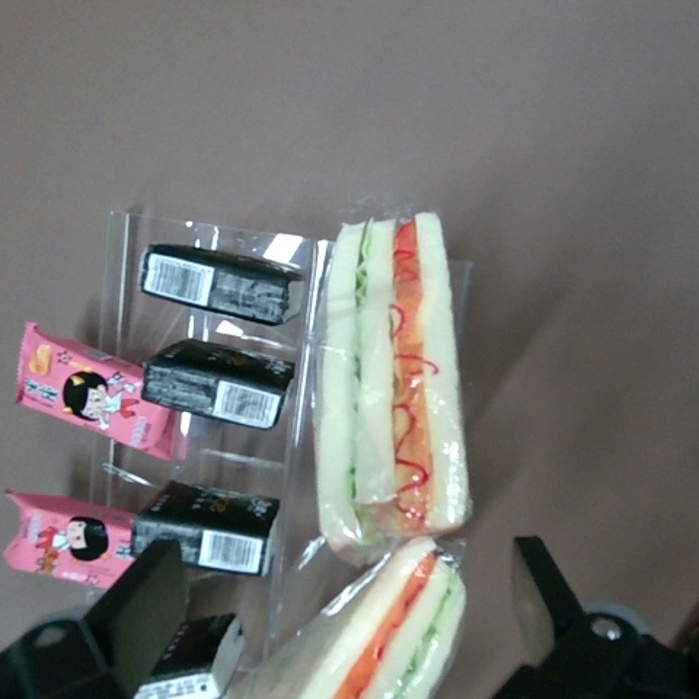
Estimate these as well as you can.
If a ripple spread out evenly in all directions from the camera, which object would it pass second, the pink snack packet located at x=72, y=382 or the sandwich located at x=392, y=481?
the pink snack packet

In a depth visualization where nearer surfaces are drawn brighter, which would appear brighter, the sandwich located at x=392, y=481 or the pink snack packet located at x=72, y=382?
the sandwich

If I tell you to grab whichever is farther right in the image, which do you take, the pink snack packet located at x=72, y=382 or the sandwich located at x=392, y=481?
the sandwich

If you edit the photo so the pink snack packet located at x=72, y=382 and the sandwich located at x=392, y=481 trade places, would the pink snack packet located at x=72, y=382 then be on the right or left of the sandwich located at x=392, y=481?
right

